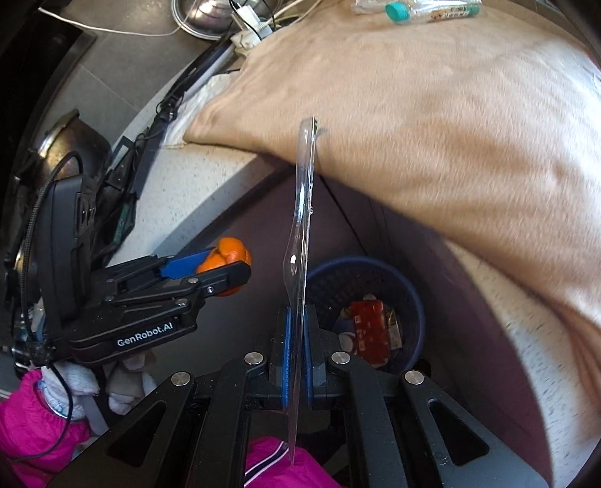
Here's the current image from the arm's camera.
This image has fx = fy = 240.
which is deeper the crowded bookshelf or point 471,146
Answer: I can't answer that: there isn't a crowded bookshelf in the photo.
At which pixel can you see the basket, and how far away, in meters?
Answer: 412,302, 0.339 meters
